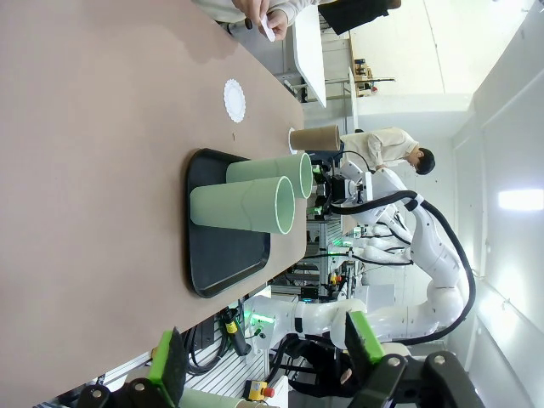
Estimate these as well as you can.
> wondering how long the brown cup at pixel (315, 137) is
16.6 cm
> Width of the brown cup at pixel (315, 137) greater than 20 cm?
no
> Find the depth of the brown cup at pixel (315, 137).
97.2 cm
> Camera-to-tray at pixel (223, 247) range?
60.7 cm
